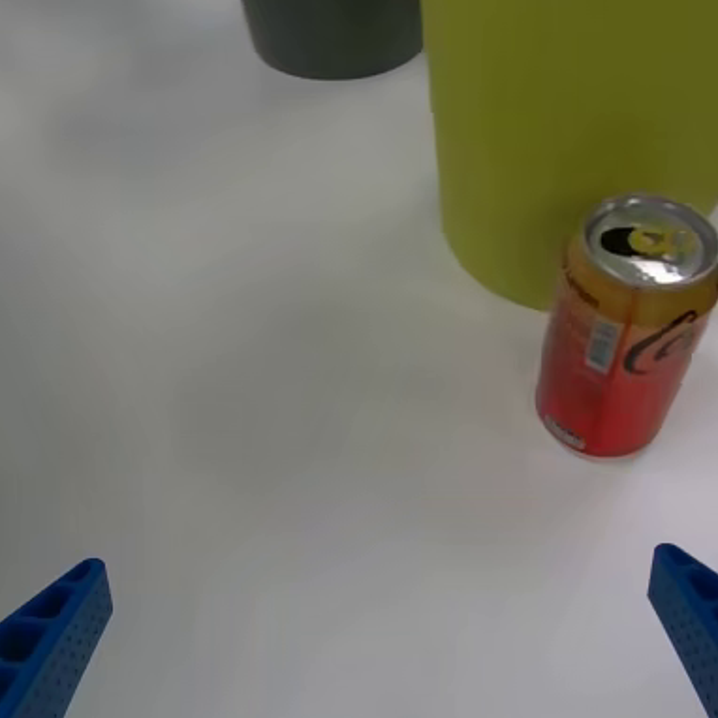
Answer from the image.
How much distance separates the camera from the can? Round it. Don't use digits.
Thirty centimetres.
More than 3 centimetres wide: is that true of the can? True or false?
True.
